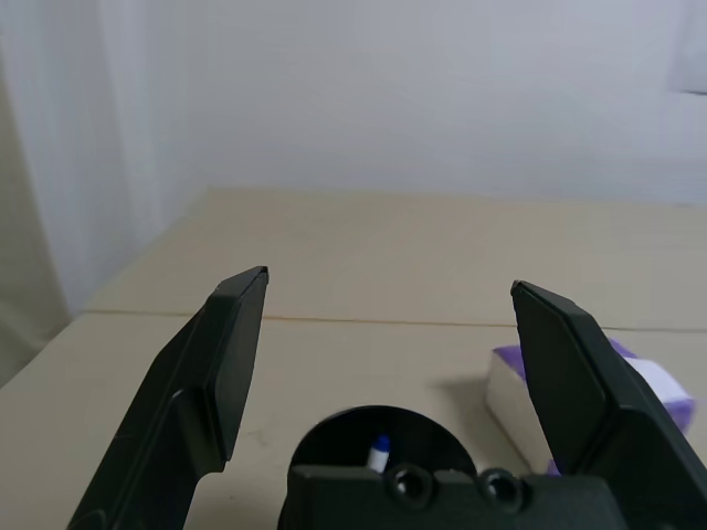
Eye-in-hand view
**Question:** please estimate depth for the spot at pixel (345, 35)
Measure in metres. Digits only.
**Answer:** 0.910

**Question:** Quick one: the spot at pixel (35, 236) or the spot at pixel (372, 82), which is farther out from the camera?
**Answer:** spot at pixel (372, 82)

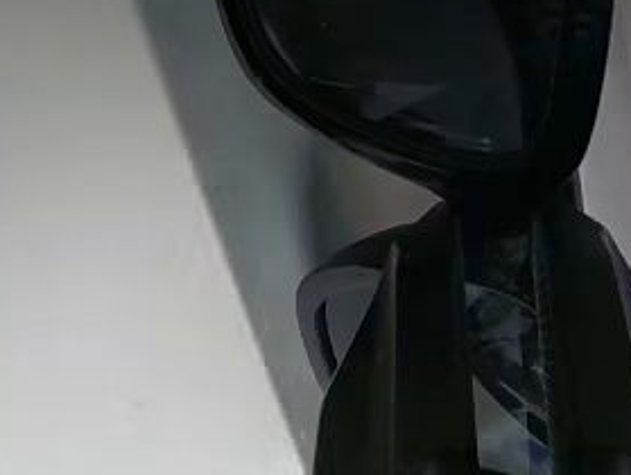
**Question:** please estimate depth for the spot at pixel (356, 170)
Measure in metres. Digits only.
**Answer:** 0.205

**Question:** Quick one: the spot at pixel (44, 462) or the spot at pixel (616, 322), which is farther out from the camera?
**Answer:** spot at pixel (44, 462)

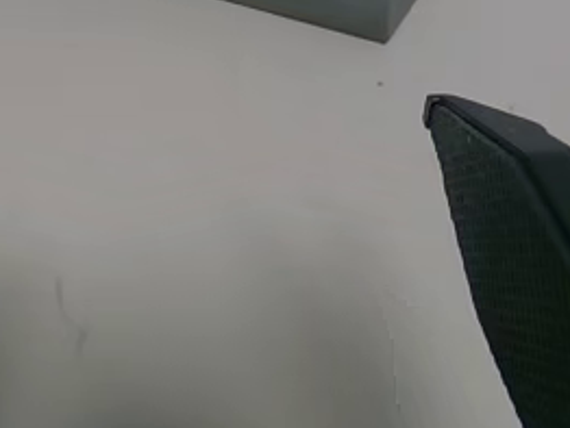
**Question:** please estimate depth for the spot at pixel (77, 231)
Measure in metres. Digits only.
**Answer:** 0.219

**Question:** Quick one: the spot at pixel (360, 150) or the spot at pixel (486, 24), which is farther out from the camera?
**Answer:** spot at pixel (486, 24)

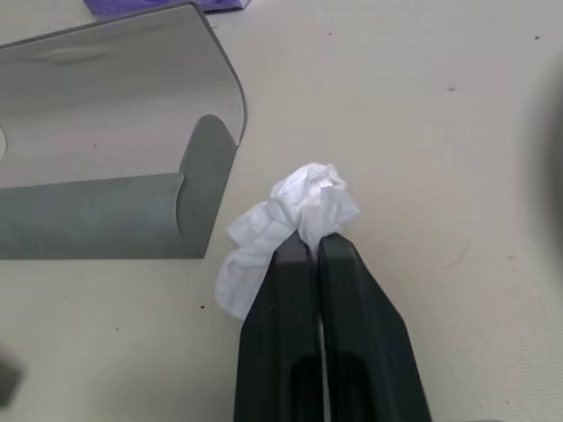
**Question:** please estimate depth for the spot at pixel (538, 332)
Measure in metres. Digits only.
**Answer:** 0.113

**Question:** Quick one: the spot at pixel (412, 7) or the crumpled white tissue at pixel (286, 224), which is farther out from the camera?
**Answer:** spot at pixel (412, 7)

